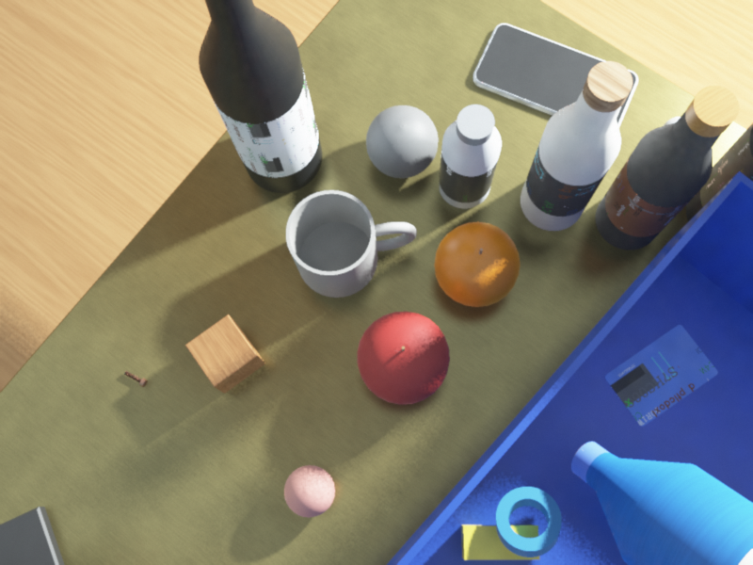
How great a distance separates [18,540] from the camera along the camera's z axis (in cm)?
71.1

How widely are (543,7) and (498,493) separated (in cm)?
48.0

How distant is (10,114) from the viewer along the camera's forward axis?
1660mm

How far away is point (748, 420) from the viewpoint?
2.388ft

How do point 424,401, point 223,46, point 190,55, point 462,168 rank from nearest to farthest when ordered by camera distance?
point 223,46, point 462,168, point 424,401, point 190,55

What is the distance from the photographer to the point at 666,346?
74.6 cm

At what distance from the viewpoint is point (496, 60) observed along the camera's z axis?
2.687 ft

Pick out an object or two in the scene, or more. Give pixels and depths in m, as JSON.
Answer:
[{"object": "ball", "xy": [402, 141], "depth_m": 0.740}, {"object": "mug", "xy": [339, 242], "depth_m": 0.781}]

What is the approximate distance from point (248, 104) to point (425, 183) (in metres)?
0.229

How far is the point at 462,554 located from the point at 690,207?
0.374m

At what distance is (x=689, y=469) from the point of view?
0.596 m

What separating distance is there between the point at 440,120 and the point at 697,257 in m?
0.271

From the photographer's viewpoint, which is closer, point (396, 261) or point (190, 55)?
point (396, 261)

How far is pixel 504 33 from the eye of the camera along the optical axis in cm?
82.6

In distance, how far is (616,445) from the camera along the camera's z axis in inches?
28.58

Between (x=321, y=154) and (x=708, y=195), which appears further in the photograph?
(x=321, y=154)

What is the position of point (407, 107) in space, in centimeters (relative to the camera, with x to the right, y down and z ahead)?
(2.8, -15.8, 75.5)

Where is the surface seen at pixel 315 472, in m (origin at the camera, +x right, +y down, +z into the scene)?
(-0.051, 0.158, 0.697)
